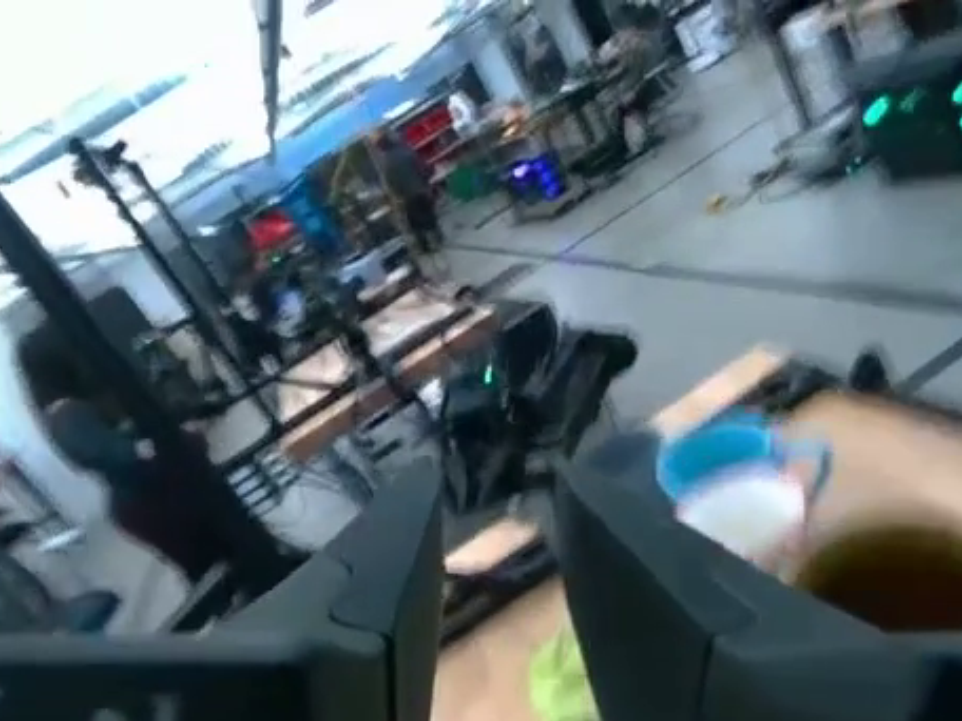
Left/right offset of the brown mug with respect to the end effector? A rough figure will do.
right by 23cm
Would moving the gripper 8cm in its pointing direction leave it still before the brown mug? True or false?
true
Using the camera on my hand, how far up or down is the brown mug from where I point? A rough figure will do.
down by 16cm
